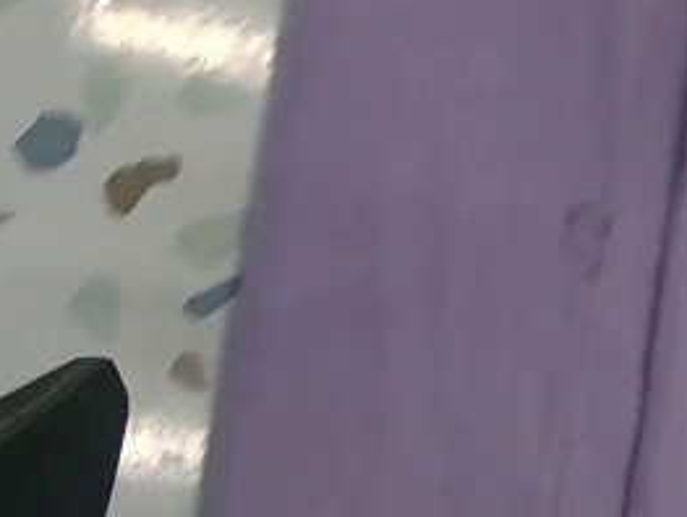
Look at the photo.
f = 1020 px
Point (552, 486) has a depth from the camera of 29.6 centimetres.
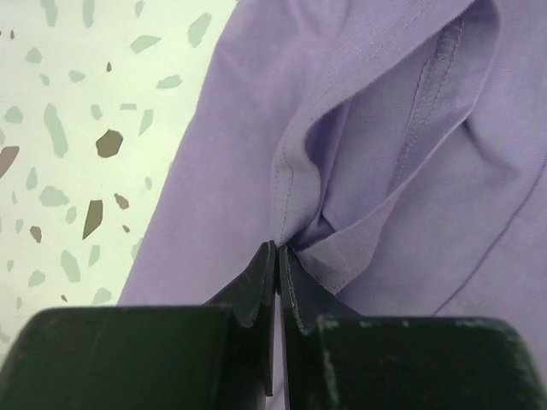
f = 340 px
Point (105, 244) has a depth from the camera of 19.5 centimetres.
